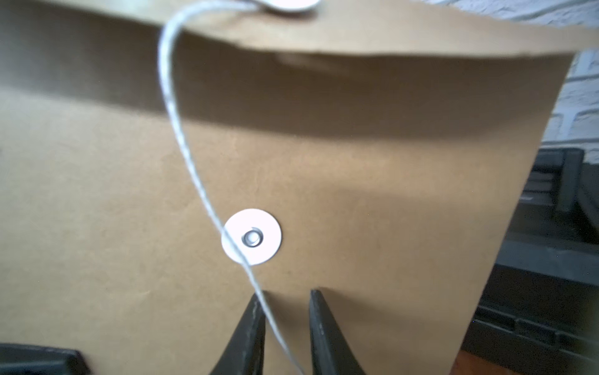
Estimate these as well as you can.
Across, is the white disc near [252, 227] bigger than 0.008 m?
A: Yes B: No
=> A
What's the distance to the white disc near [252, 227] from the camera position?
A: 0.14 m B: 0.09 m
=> B
